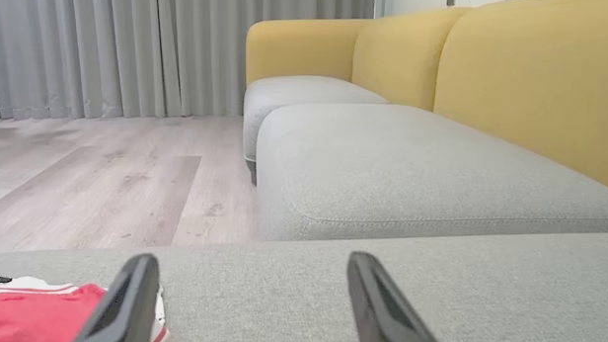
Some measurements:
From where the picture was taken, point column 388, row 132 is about 109.3 cm away.
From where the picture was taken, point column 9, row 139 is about 276.3 cm away.
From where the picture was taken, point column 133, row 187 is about 192.6 cm away.
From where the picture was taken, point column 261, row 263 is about 43.6 cm away.
